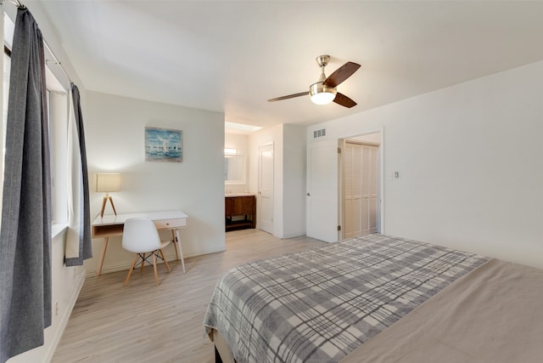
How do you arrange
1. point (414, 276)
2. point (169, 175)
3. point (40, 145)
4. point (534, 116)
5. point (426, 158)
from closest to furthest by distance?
point (40, 145) < point (414, 276) < point (534, 116) < point (426, 158) < point (169, 175)

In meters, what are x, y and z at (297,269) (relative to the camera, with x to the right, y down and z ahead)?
(0.18, 0.60, 1.51)

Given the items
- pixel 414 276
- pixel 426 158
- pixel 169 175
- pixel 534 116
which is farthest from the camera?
pixel 169 175

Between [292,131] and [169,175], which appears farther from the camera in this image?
[292,131]

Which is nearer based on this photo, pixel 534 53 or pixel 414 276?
pixel 414 276

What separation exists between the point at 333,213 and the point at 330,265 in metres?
2.78

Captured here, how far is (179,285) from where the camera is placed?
8.74 ft

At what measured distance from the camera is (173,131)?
11.3 feet

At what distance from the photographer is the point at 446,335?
2.91ft

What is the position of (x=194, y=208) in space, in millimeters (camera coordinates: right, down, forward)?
(-1272, 450, 3646)

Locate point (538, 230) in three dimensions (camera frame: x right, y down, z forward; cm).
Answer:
(260, 48, 214)

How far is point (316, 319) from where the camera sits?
3.23 ft

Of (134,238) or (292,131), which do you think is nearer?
(134,238)

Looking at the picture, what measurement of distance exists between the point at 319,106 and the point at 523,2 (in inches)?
87.5

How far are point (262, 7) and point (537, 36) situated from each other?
219 centimetres

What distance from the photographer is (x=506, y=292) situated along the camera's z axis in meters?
1.23

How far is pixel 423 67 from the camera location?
2.24 metres

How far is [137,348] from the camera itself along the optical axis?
5.59ft

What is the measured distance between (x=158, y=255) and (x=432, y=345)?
3464mm

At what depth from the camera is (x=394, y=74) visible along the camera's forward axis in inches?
94.3

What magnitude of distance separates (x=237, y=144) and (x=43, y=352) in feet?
16.0

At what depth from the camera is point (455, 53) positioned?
1987 mm

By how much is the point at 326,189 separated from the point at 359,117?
1455 mm
